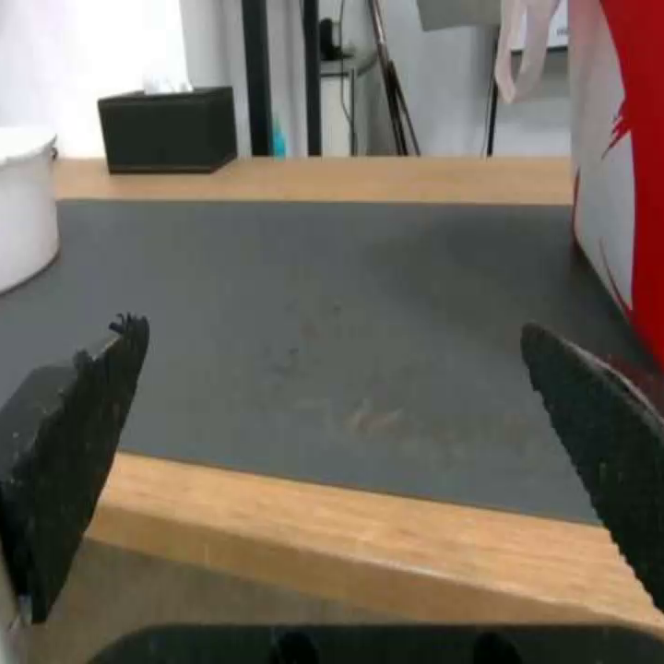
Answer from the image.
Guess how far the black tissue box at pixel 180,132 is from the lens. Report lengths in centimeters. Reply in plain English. From the viewpoint of this photo, the black tissue box at pixel 180,132 is 74.2 centimeters away.
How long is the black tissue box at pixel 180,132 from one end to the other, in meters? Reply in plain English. Along its longest axis, the black tissue box at pixel 180,132 measures 0.225 meters.
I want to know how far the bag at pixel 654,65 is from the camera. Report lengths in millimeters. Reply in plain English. From the lens, the bag at pixel 654,65 is about 215 millimeters away.
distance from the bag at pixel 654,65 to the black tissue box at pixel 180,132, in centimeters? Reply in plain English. distance from the bag at pixel 654,65 to the black tissue box at pixel 180,132 is roughly 66.1 centimeters
